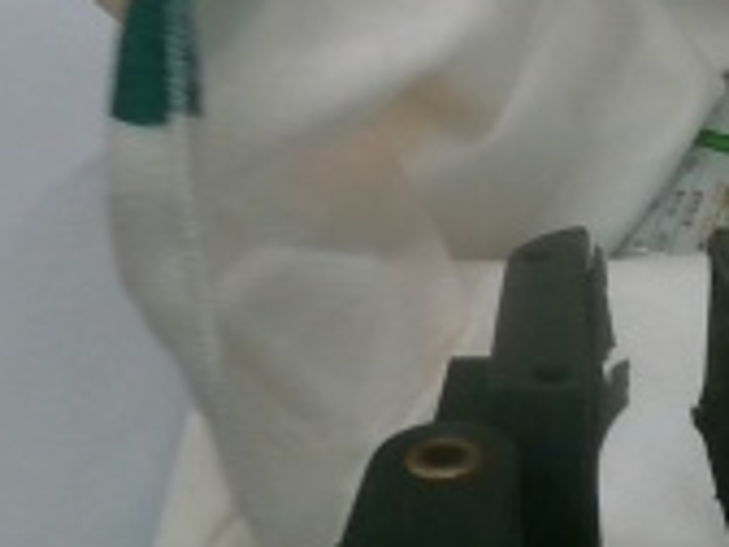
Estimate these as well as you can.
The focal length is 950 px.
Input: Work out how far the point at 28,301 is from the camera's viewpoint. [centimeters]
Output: 27.4 cm
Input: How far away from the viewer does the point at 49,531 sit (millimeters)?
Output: 245 mm
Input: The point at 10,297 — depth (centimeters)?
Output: 27.5 cm
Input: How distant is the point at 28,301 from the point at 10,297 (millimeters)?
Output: 5 mm
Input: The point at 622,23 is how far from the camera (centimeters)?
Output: 23.9 cm
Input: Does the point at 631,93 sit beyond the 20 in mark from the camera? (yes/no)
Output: no
